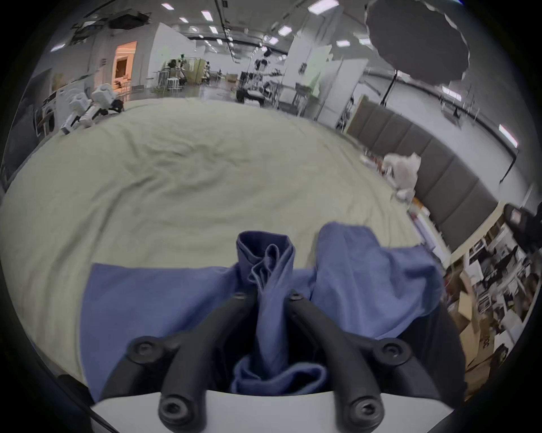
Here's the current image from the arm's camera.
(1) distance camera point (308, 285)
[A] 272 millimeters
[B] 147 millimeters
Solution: B
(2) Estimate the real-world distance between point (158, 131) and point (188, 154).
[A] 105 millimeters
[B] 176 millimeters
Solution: B
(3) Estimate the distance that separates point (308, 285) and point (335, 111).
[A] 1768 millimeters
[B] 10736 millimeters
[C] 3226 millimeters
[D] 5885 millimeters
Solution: C
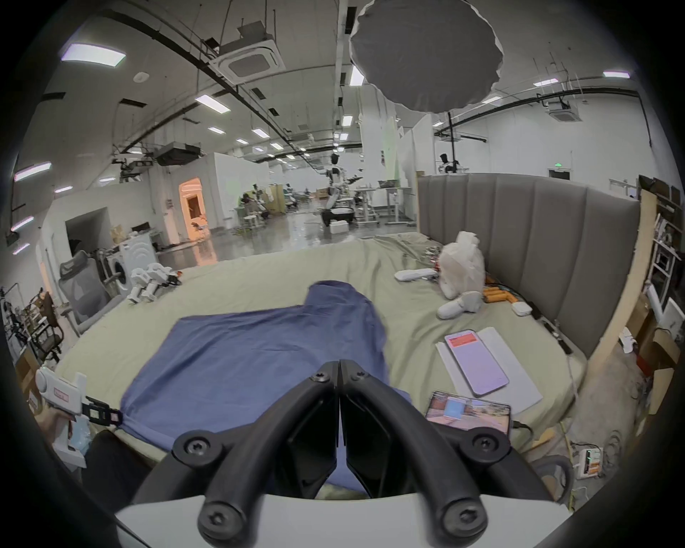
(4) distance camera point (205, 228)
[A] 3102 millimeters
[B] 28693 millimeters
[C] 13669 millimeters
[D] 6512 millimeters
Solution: D
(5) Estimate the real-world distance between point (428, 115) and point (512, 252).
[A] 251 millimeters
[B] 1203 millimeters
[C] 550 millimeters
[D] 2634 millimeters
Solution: D
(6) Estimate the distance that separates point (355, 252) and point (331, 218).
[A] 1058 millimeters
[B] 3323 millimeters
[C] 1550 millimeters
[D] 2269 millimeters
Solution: B
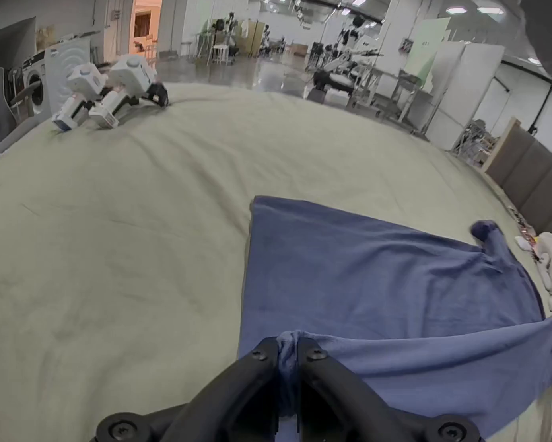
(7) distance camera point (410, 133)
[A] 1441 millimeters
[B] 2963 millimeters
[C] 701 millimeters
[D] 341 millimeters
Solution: B
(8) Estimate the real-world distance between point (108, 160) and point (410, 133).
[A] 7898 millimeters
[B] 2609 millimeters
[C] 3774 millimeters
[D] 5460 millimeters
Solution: C
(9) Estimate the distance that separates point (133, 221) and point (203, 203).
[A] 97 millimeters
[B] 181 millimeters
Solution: A
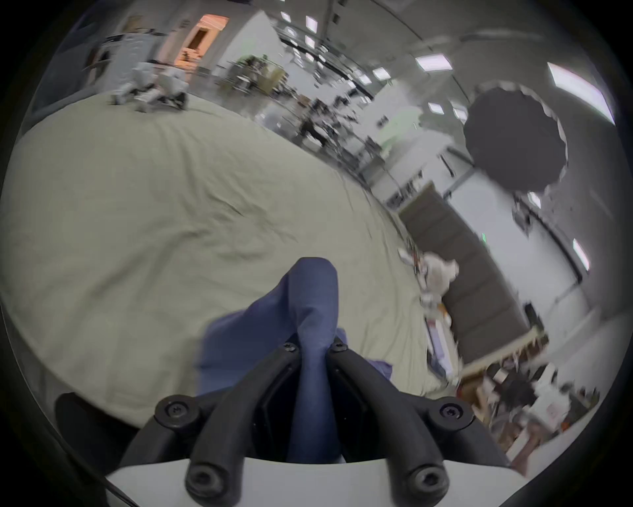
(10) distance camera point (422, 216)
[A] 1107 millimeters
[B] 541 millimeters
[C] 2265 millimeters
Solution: A
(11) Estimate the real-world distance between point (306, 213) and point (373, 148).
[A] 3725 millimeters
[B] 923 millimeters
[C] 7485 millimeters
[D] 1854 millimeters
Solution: A
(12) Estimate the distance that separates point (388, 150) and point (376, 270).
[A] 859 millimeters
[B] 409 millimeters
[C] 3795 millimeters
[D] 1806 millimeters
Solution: C
